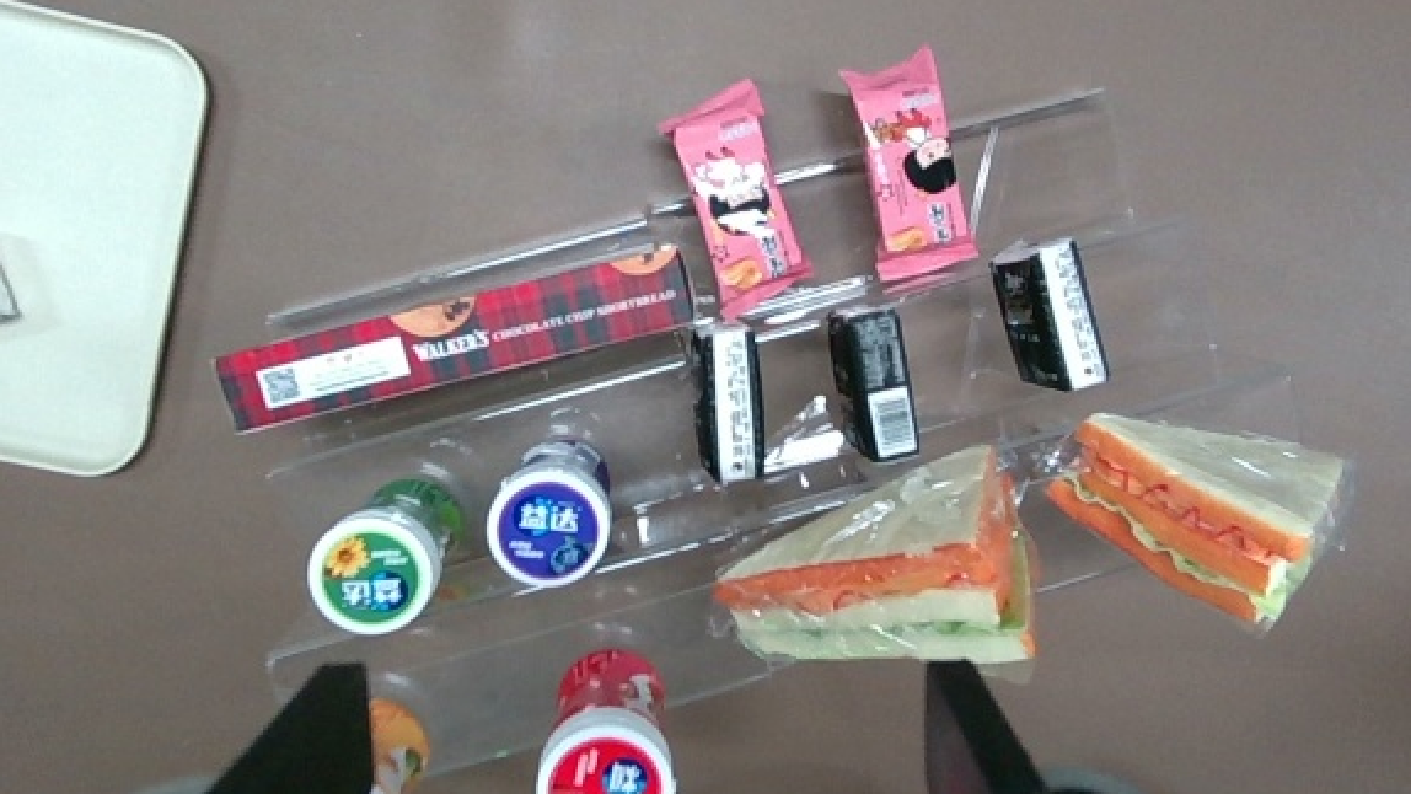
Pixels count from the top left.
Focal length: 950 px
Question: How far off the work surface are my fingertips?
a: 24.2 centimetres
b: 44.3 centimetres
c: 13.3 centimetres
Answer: b

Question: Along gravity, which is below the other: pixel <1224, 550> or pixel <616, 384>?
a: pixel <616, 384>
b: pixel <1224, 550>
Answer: a

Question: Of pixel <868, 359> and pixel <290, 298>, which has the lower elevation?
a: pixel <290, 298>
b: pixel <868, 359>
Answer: a

